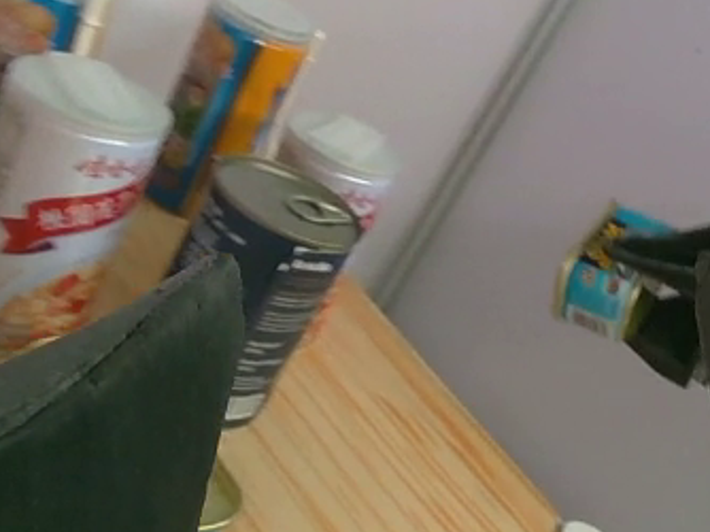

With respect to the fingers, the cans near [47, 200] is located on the left.
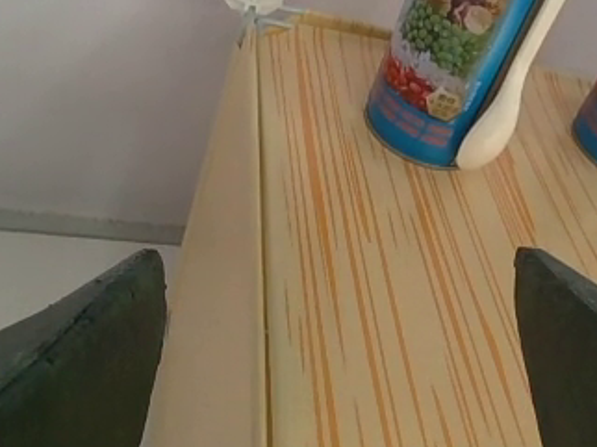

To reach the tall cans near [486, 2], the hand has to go right.
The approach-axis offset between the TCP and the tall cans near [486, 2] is 16 centimeters.
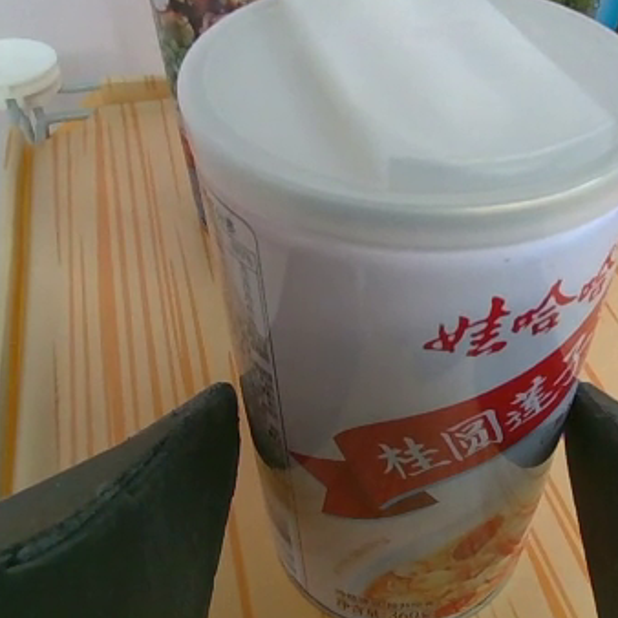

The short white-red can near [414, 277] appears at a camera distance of 8 centimeters.
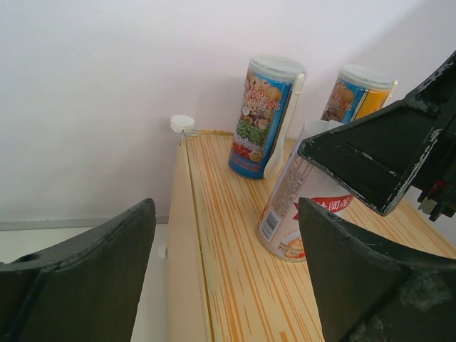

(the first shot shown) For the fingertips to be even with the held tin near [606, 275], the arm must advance 21 centimeters.
